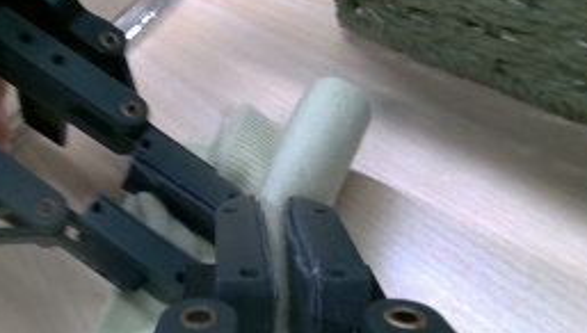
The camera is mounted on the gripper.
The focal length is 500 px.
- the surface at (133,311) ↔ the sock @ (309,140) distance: 7 centimetres
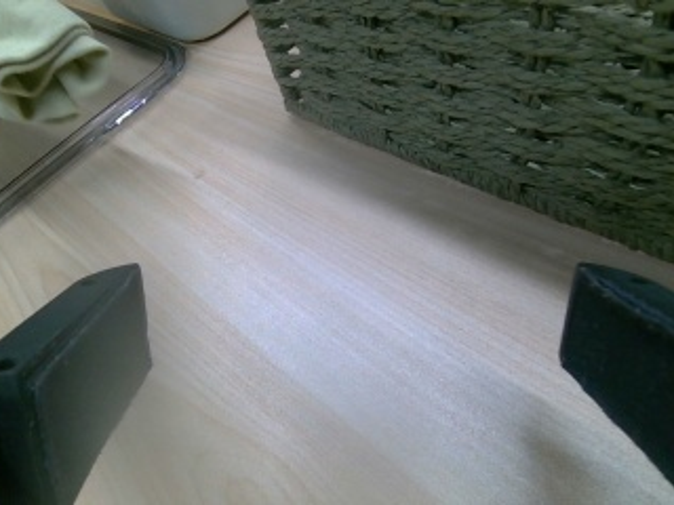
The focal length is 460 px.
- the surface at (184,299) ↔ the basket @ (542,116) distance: 13 centimetres
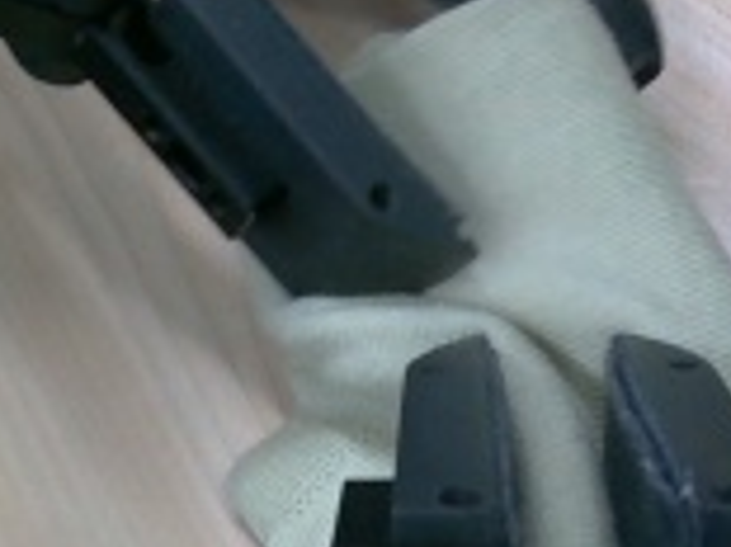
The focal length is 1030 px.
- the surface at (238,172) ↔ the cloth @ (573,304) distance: 3 centimetres
